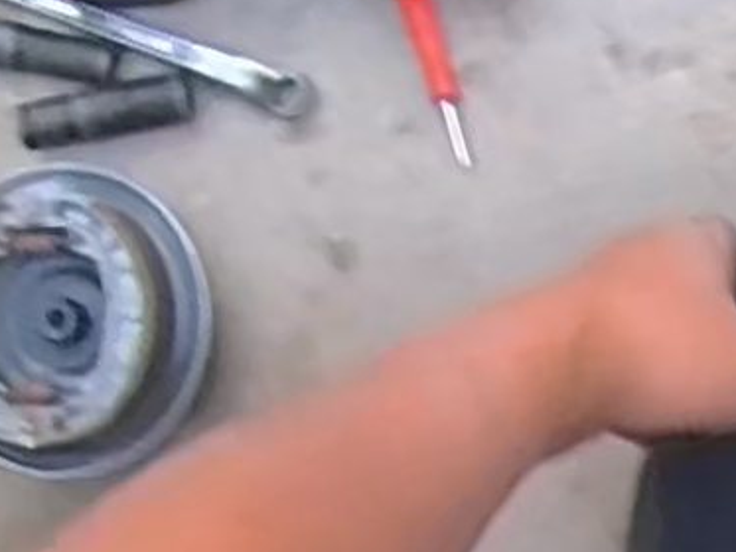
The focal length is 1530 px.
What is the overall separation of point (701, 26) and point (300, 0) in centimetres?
16.3

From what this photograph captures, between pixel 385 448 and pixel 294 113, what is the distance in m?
0.329

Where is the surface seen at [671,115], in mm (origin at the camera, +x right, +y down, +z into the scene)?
(123, -65, 619)

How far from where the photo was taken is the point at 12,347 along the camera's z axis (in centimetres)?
61.4

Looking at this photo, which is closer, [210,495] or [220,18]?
[210,495]

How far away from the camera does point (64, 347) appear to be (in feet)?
2.019

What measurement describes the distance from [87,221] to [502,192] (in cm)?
16.6

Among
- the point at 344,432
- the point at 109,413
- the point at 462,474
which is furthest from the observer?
the point at 109,413

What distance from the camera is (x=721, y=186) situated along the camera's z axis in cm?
61.5

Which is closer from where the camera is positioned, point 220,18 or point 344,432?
point 344,432

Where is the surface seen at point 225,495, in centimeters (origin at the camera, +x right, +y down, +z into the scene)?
(-2.6, 4.1, 28.3)

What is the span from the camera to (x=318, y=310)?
631 mm

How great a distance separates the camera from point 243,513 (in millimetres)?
285

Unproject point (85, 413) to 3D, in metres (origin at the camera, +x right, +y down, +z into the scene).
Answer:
(-0.110, 0.054, 0.597)

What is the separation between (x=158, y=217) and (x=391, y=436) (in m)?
0.294

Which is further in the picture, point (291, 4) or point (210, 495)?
point (291, 4)

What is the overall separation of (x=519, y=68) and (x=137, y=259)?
17.4cm

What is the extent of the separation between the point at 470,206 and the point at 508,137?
0.105 ft

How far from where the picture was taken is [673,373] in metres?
0.422

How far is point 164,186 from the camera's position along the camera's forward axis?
64.2cm

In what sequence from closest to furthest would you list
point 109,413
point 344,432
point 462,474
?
point 344,432
point 462,474
point 109,413

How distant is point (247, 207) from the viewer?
64.0 centimetres

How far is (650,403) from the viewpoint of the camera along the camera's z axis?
42.0cm
